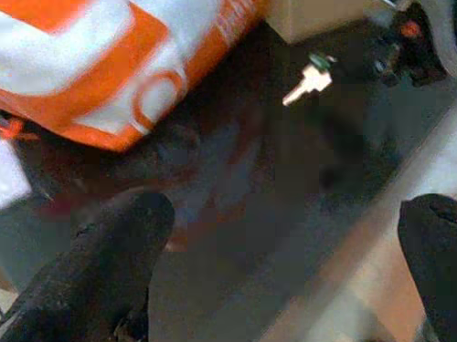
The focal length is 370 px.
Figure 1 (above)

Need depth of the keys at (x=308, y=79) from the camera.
About 14.9 in

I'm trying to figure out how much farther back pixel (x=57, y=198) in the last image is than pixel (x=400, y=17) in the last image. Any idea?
About 3.1 in

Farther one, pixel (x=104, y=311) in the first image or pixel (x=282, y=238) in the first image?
Pixel (x=282, y=238) in the first image

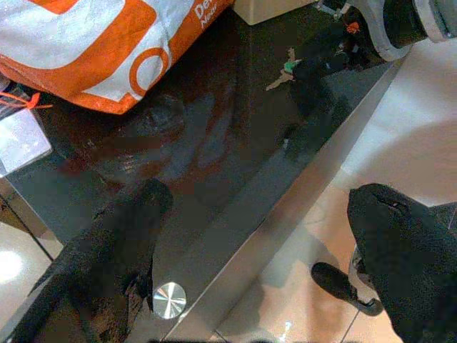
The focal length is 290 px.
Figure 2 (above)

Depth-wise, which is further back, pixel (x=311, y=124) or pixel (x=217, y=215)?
Pixel (x=311, y=124)

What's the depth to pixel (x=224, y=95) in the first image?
About 14.9 in

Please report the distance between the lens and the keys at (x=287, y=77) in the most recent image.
About 13.8 in

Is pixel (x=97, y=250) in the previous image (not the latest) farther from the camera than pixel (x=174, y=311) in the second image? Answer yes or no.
No

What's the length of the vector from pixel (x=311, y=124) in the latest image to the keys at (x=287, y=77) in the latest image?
About 2.8 in

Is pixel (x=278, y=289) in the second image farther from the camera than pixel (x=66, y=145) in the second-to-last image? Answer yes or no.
Yes

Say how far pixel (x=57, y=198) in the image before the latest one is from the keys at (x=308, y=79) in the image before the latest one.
About 10.4 in

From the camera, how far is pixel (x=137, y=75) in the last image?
About 12.0 in

